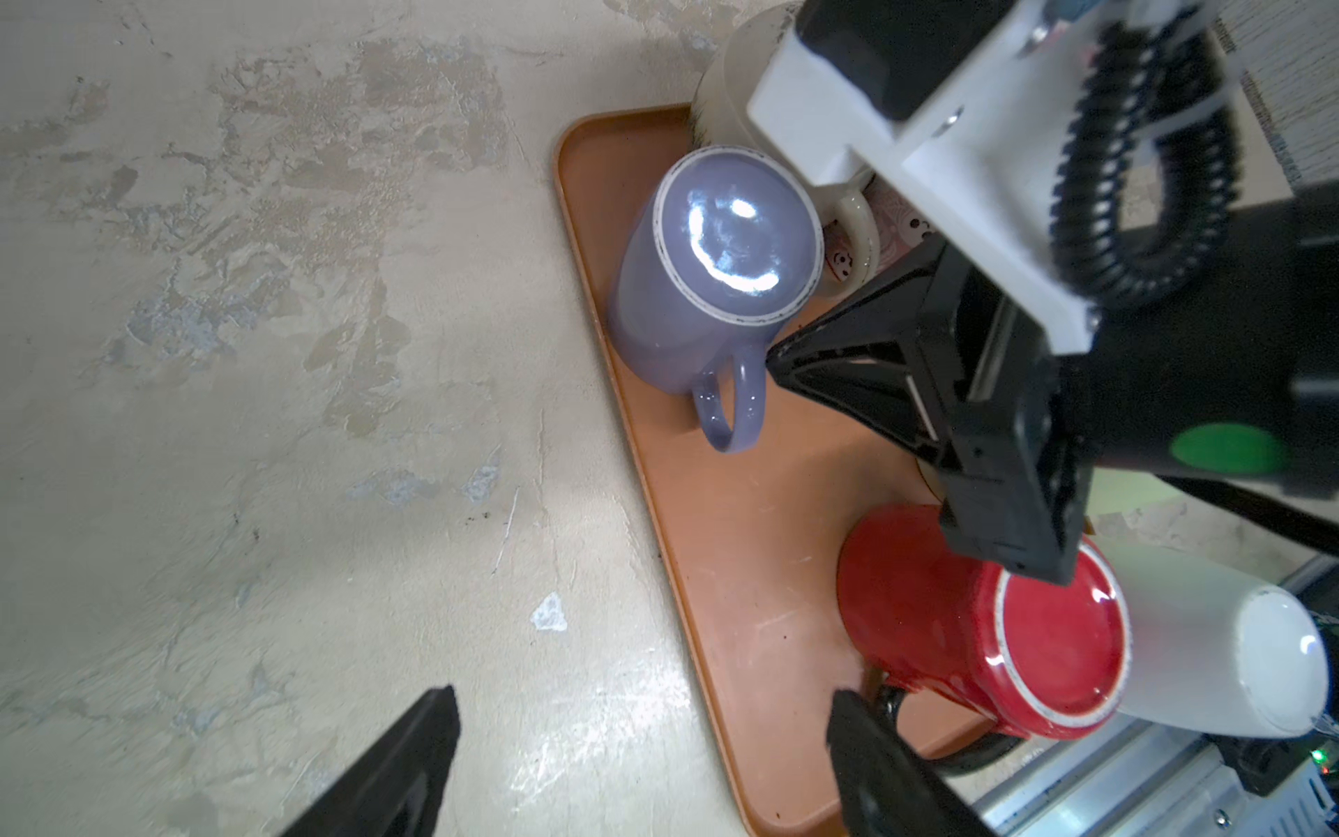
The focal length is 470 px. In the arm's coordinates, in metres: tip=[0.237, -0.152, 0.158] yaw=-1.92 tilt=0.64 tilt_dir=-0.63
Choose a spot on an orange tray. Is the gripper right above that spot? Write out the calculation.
Orange tray: at (724, 508)
Going straight down, the gripper lands at: (578, 557)
Gap right in the picture ~ 0.078 m
Gap up in the picture ~ 0.022 m
Picture right, in the arm's axes = (cos(yaw), sin(yaw)) = (cos(-1.92), sin(-1.92)) = (-0.342, -0.940)
Picture up, in the arm's axes = (-sin(yaw), cos(yaw)) = (0.940, -0.342)
Move = gap right * picture right + gap up * picture up = 0.078 * (-0.342, -0.940) + 0.022 * (0.940, -0.342) = (-0.006, -0.081) m
Goal = tip + move = (0.237, -0.152) + (-0.006, -0.081) = (0.231, -0.233) m
Length of the move = sqrt((-0.006)**2 + (-0.081)**2) = 0.081 m
Lined up (within 0.02 m)? 0.081 >= 0.02, so no
